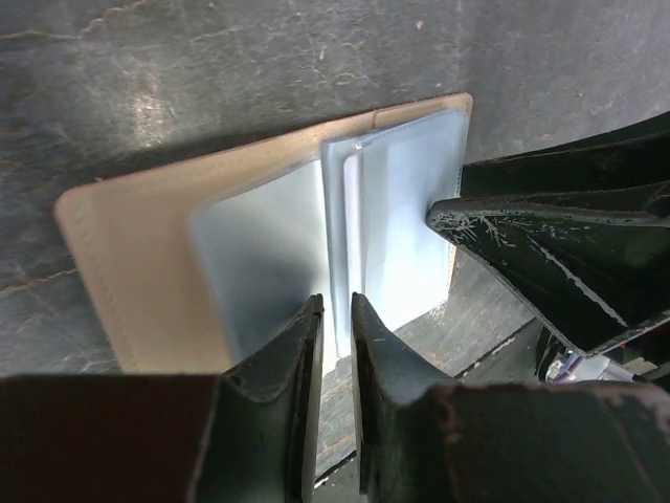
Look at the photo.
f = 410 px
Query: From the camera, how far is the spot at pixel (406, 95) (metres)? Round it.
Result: About 0.15 metres.
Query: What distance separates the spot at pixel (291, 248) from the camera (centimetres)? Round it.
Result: About 14 centimetres.
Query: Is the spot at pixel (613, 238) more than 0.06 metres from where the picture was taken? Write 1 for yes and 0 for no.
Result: 1
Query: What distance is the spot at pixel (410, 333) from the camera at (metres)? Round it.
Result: About 0.23 metres.
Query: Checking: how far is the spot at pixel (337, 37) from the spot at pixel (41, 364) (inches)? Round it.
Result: About 5 inches.
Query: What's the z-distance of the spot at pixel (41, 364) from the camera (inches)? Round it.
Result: About 4 inches.
